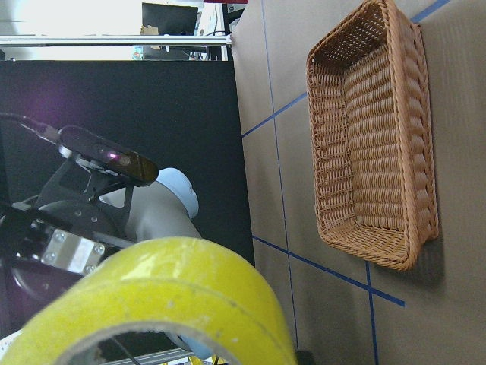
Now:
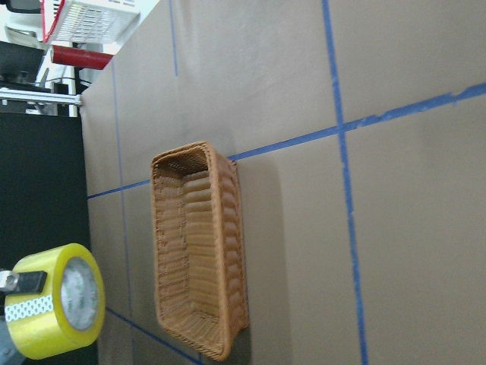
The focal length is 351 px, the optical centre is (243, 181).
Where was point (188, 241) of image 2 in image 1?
[352, 146]
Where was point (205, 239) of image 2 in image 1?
[374, 139]
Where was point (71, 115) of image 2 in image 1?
[223, 58]
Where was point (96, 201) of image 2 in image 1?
[250, 138]
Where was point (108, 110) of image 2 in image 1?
[258, 37]
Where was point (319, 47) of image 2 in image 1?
out of view
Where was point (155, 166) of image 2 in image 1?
[311, 62]
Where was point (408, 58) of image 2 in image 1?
out of view
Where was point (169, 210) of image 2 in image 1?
[329, 112]
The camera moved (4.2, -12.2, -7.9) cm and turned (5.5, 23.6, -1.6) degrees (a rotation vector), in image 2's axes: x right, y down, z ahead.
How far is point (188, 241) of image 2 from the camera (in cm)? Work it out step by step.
Match in image 1: (352, 146)
Lens distortion: small
With the camera's turn undone = (352, 146) rotated by (-5.5, -23.6, 1.6) degrees = (204, 182)
Shift in y = 182 - 241 = -59 px
Pixels from centre = 182 - 181 = 1 px
Depth = (focal length · move down - pixels from centre · move ahead) / shift = (351 · (-12.2) - 1 · (-7.9)) / (-59) = (-4282.2 - (-7.9)) / (-59) = -4274.3 / (-59) = 72.4 cm
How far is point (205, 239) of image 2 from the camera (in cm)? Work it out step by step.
Match in image 1: (374, 139)
Lens distortion: small
With the camera's turn undone = (374, 139) rotated by (-5.5, -23.6, 1.6) degrees = (224, 176)
Shift in y = 176 - 239 = -63 px
Pixels from centre = 176 - 181 = -5 px
Depth = (focal length · move down - pixels from centre · move ahead) / shift = (351 · (-12.2) - (-5) · (-7.9)) / (-63) = (-4282.2 - 39.5) / (-63) = -4321.7 / (-63) = 68.6 cm
